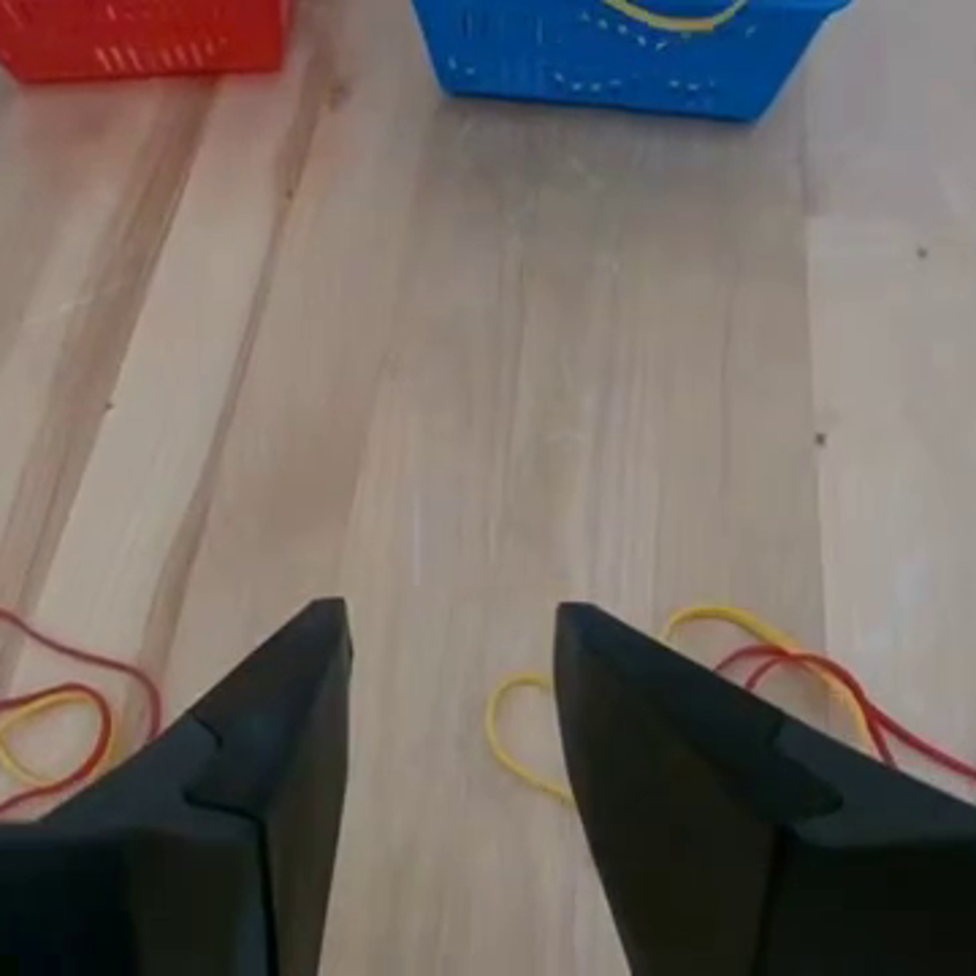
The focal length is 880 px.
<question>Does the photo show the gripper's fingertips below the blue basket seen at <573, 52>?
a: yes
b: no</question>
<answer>a</answer>
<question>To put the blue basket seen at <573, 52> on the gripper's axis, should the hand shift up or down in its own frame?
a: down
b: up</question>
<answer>b</answer>
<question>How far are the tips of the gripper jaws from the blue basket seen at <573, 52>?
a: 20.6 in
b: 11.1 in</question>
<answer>b</answer>
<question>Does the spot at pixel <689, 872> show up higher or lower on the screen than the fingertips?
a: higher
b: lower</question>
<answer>b</answer>
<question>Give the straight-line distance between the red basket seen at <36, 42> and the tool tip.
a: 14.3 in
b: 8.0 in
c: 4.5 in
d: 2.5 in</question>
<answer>a</answer>
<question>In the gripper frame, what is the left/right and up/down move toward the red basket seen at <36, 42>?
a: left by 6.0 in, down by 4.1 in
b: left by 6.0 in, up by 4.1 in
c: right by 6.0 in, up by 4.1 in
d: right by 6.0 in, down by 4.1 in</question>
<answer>b</answer>
